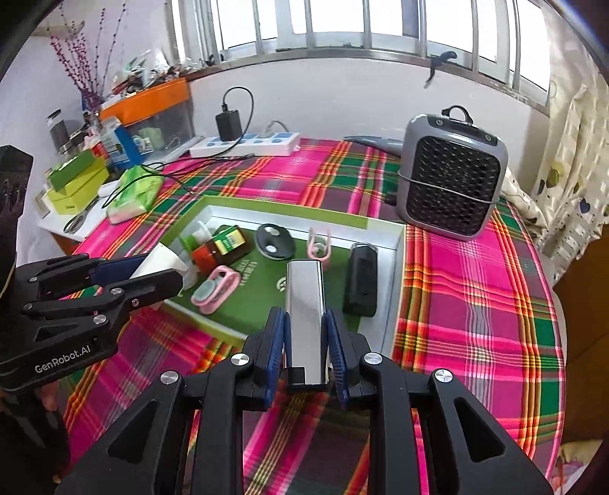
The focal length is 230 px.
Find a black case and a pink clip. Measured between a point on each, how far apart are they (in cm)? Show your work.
Black case: pixel (361, 280), depth ≈ 18.4 cm
Pink clip: pixel (215, 286), depth ≈ 19.1 cm
Difference across the image ≈ 12.2 cm
Depth difference = 19.1 - 18.4 = 0.7 cm
Straight-line distance = √(difference across the image² + depth difference²) = √(12.2² + 0.7²) = 12.2 cm
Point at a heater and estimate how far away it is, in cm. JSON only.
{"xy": [451, 187], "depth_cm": 19.3}
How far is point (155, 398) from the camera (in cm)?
5.2
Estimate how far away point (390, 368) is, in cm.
7.1
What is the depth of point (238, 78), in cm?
49.1
